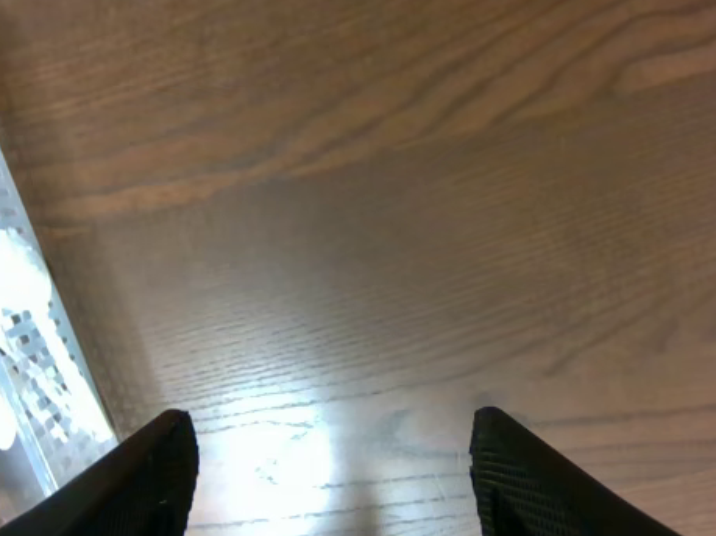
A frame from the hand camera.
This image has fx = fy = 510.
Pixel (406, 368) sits 0.366 meters from the camera.
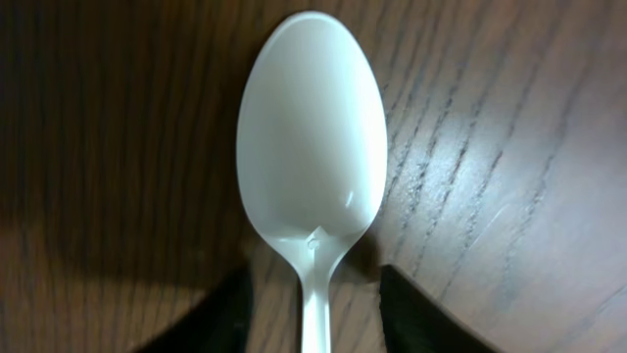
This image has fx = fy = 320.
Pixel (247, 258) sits 0.092 meters from the camera.
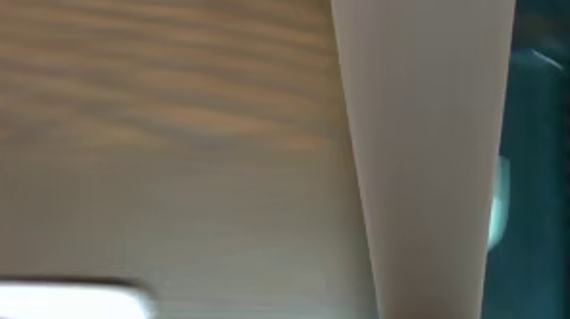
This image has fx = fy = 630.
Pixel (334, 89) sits 0.329 meters from the camera.
